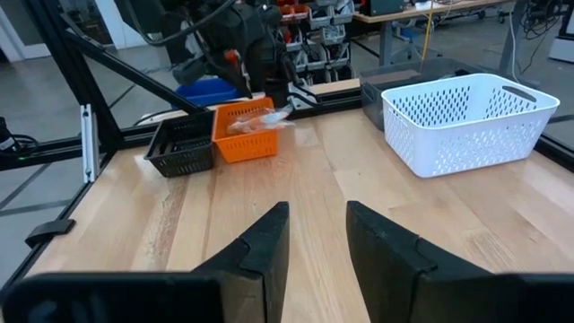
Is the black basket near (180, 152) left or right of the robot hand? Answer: left
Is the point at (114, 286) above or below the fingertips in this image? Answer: below
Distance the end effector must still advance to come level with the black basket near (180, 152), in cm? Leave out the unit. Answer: 34.5
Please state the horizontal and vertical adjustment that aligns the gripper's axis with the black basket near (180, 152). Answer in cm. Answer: 18.5 to the left, then 9.3 down
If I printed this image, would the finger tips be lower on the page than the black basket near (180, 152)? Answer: yes
